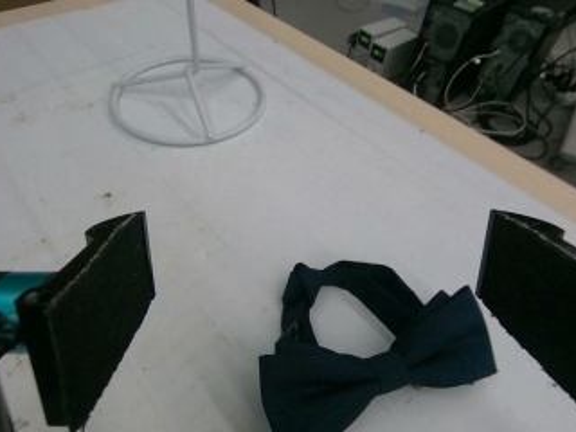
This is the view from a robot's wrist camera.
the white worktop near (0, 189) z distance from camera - 0.266 m
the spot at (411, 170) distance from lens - 0.313 m
